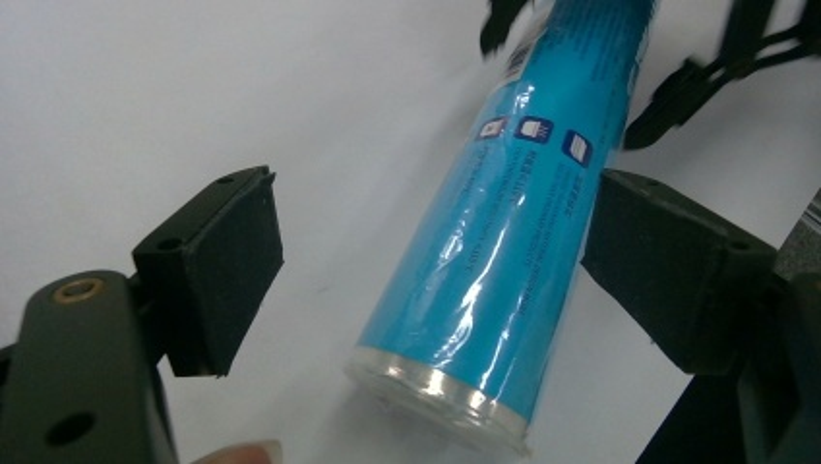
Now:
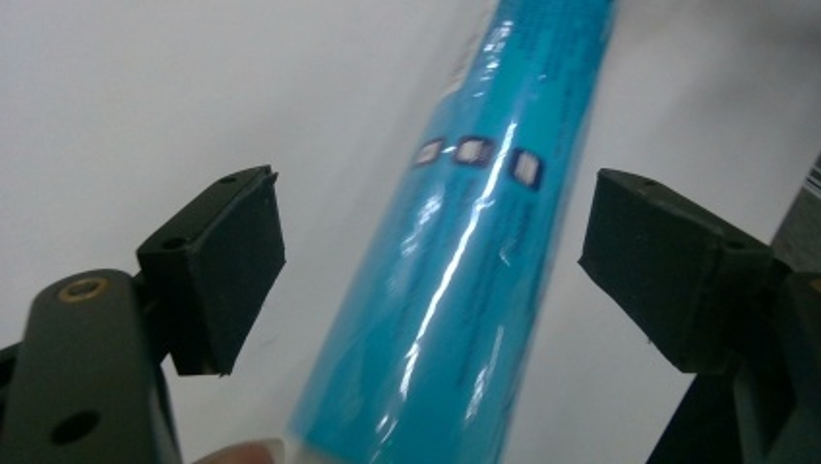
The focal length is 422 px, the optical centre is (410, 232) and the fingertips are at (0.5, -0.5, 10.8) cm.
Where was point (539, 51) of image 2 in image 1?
[590, 54]
